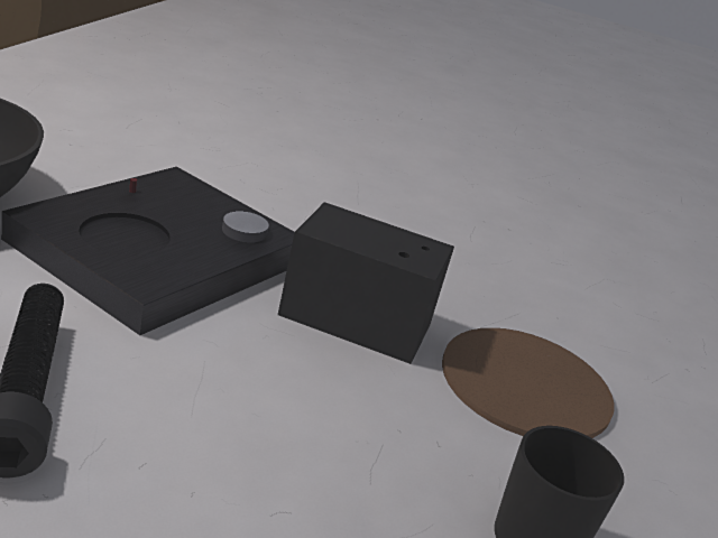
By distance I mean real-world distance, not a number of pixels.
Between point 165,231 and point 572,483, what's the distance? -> About 274 millimeters.
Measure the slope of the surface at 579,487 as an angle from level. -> About 87°.
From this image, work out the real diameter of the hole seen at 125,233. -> About 51 millimeters.
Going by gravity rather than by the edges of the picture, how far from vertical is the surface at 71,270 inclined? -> About 0°.
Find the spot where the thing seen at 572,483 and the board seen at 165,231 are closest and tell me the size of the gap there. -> About 197 millimeters.
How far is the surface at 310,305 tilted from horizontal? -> About 90°.
